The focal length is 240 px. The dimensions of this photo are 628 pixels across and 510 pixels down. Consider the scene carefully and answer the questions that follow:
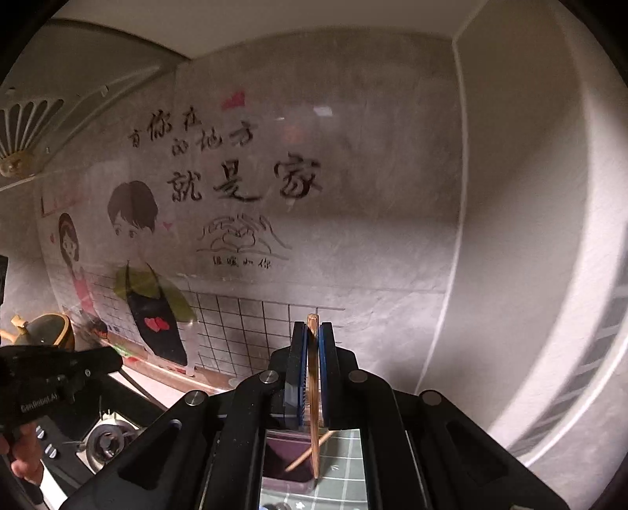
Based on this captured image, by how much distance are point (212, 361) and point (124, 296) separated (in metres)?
0.27

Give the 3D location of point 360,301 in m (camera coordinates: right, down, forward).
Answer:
(0.065, 0.047, 0.323)

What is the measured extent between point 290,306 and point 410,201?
0.22 meters

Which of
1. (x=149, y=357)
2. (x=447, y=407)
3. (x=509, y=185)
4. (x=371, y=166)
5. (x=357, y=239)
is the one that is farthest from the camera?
(x=149, y=357)

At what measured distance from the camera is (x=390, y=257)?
29.3 cm

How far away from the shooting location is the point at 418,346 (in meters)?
0.34

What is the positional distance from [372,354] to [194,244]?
326 millimetres

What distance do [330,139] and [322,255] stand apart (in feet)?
0.47

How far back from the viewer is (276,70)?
0.740 ft

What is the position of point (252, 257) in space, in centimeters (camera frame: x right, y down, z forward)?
(-8.5, -1.3, 32.8)

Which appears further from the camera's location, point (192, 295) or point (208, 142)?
point (192, 295)

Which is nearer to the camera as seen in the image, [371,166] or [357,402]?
[357,402]

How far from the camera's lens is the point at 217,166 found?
287mm

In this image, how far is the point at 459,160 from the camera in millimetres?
230

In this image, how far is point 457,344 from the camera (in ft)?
0.82

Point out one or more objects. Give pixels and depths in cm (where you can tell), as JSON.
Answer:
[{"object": "pan", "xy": [43, 330]}, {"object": "gas stove", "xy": [106, 439]}, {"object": "purple utensil holder", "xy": [283, 455], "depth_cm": 34.1}]

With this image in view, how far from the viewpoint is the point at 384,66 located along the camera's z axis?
0.668ft

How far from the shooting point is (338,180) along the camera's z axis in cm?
27.0
